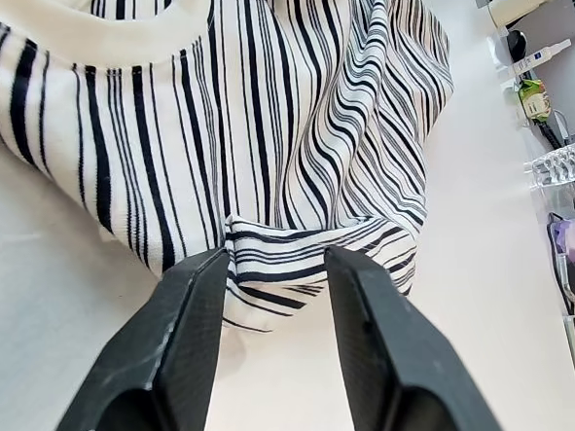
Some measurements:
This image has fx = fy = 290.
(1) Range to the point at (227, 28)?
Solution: It's about 14.4 cm away.
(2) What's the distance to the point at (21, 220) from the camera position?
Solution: Somewhere near 8.8 cm.
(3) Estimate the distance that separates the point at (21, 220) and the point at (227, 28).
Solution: approx 11.7 cm
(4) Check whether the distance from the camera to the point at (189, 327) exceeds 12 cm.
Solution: nope
